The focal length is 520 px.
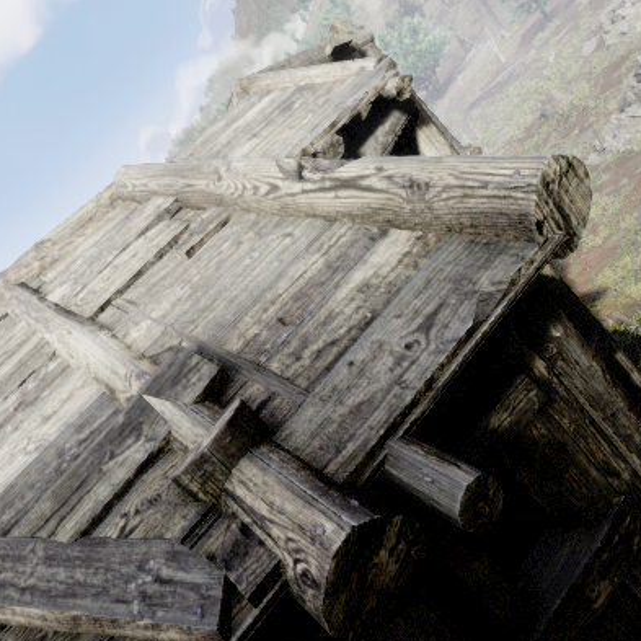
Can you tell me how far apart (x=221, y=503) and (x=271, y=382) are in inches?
31.7

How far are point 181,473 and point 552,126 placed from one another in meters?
30.9

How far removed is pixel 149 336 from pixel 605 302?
1291cm

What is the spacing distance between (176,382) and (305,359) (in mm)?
873

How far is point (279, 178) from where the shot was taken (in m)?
4.55

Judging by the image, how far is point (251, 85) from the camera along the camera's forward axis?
26.7 feet

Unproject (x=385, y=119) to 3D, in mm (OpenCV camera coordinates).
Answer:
(746, -2226, 6288)

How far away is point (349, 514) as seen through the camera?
6.55 ft

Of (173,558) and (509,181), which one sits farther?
(509,181)

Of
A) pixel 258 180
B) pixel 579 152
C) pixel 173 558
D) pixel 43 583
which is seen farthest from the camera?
pixel 579 152

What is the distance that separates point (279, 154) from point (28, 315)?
124 inches

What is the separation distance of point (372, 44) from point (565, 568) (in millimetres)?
8626

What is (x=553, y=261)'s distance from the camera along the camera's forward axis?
18317 millimetres

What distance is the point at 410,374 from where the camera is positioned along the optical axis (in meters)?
2.55

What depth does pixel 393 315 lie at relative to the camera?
296 centimetres

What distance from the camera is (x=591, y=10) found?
136ft

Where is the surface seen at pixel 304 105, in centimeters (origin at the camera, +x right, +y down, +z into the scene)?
(-19, -254, 673)

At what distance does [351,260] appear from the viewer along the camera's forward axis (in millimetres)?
3680

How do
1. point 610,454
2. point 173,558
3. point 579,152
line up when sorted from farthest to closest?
point 579,152 > point 610,454 > point 173,558

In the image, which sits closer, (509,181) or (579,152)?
(509,181)

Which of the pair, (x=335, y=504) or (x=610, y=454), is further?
(x=610, y=454)

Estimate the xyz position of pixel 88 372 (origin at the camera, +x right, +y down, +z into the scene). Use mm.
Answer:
(-1873, 446, 4247)

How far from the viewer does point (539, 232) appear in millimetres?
2862
